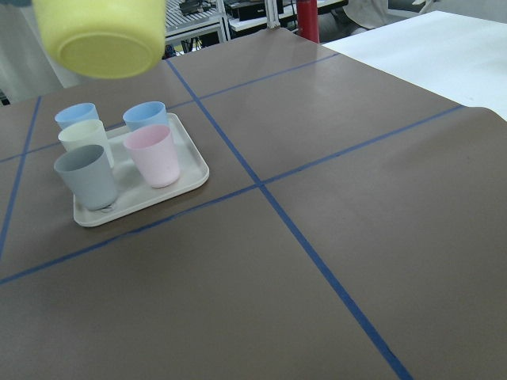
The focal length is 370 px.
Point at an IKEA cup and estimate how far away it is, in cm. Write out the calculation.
Pixel: (150, 112)
Edges: (123, 119), (166, 112)
Size in the image = √((166 − 123)² + (119 − 112)²) = 44 px
True size ≈ 8.0 cm
Distance = focal length × true size ÷ size in the image = 370 × 8.0 ÷ 44 = 67.3 cm
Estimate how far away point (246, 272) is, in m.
0.434
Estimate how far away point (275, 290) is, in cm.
40.8
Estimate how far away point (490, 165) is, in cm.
51.3
